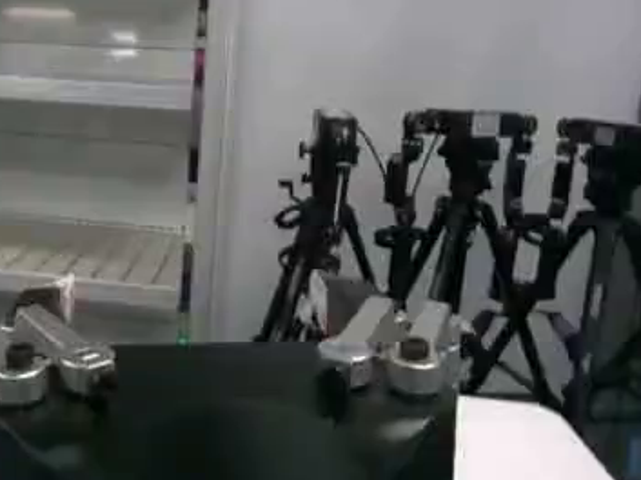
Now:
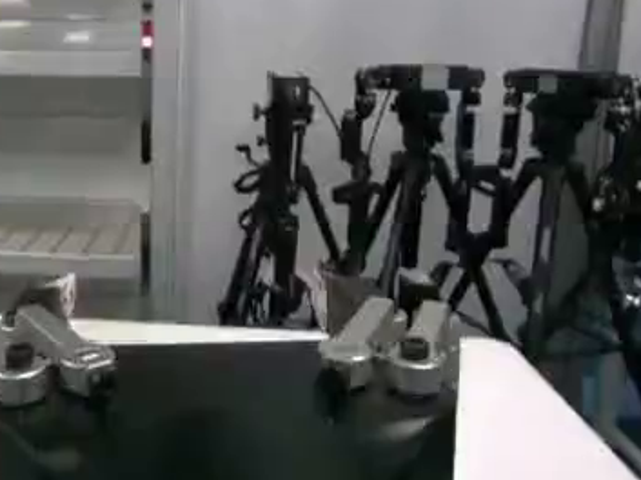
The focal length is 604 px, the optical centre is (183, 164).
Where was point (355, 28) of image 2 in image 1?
[404, 67]
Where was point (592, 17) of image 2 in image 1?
out of view
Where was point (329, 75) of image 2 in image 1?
[377, 118]
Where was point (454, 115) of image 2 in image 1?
[504, 163]
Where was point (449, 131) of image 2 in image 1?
[498, 179]
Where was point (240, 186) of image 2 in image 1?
[281, 220]
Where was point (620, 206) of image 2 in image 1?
out of view
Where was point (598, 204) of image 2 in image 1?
out of view
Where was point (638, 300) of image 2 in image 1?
out of view
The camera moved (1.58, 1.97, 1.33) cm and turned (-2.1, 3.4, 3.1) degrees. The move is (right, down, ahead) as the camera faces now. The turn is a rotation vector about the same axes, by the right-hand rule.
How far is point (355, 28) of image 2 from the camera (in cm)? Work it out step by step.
Match in image 1: (404, 67)
Lens distortion: small
Without the rotation = (404, 67) rotated by (2.1, -3.4, -3.1) degrees = (360, 36)
Shift in y = 36 - 28 = 8 px, too small to triangulate
Estimated depth: about 156.0 cm
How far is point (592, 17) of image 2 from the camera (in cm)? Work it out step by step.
Match in image 1: out of view, so can't triangulate
Estimated depth: about 152.4 cm
